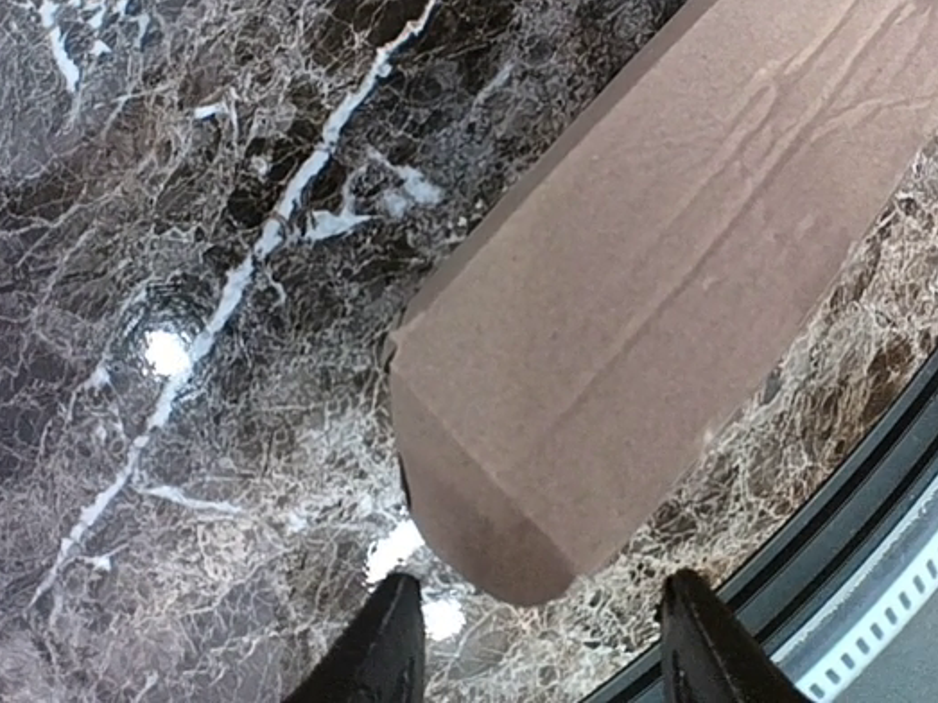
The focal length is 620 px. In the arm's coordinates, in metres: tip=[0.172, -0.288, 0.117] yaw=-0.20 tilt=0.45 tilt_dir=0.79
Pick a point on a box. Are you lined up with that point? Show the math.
Box: pixel (628, 295)
Spot straight below the gripper: (463, 429)
Offset right in the picture ≈ 0.011 m
Offset up in the picture ≈ 0.051 m
Picture right, in the arm's axes = (cos(yaw), sin(yaw)) = (cos(-0.20), sin(-0.20)) = (0.980, -0.199)
Picture up, in the arm's axes = (-sin(yaw), cos(yaw)) = (0.199, 0.980)
Move = offset right × picture right + offset up × picture up = 0.011 × (0.980, -0.199) + 0.051 × (0.199, 0.980) = (0.021, 0.048) m
Target = tip + move = (0.172, -0.288) + (0.021, 0.048) = (0.193, -0.240) m
Length of the move = √(0.021² + 0.048²) = 0.052 m
Lined up (within 0.02 m)? 0.052 ≥ 0.02, so no
